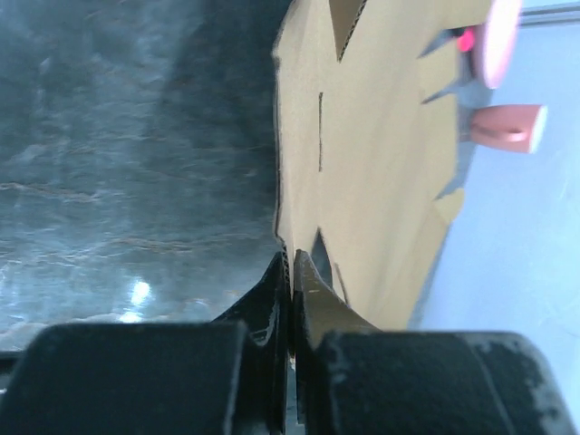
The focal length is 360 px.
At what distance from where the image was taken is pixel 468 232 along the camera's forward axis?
71.7 centimetres

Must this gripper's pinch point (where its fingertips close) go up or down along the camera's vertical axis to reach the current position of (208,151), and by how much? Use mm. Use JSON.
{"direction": "up", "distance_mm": 58}

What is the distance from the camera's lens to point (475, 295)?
0.686 metres

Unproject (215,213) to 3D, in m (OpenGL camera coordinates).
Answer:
(-0.051, 0.004, -0.225)

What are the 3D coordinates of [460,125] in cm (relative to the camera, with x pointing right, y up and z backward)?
(27.8, 15.7, -59.2)

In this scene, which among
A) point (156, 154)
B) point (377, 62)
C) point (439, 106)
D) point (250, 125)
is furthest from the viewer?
point (439, 106)

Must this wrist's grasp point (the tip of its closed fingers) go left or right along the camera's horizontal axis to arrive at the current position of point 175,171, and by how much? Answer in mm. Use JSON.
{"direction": "left", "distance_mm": 65}

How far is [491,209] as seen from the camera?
70.6 centimetres

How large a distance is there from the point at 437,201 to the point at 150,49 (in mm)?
512

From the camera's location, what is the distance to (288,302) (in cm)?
10.3

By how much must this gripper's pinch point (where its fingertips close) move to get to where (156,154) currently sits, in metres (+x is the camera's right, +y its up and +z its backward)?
(-0.071, 0.052, -0.036)

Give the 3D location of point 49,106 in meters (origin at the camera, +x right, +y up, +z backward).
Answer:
(-0.101, 0.046, -0.144)

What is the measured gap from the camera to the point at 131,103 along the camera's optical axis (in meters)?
0.169

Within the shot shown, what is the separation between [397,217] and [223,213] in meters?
0.291

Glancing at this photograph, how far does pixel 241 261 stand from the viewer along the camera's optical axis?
0.831ft

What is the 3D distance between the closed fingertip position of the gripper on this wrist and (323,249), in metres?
0.167

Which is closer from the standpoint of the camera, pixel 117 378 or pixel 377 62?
pixel 117 378

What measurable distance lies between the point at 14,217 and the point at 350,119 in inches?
9.78

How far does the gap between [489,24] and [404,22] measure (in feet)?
0.837

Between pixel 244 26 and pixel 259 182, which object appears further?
pixel 259 182

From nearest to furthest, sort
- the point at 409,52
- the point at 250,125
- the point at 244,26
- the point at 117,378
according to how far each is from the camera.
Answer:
the point at 117,378, the point at 244,26, the point at 250,125, the point at 409,52

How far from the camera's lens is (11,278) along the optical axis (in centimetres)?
14.7

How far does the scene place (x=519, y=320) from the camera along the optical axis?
639mm

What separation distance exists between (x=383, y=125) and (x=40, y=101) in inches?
11.98

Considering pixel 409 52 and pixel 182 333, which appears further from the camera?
pixel 409 52

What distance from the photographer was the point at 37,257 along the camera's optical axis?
0.502ft

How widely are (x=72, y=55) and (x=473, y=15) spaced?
50.5 cm
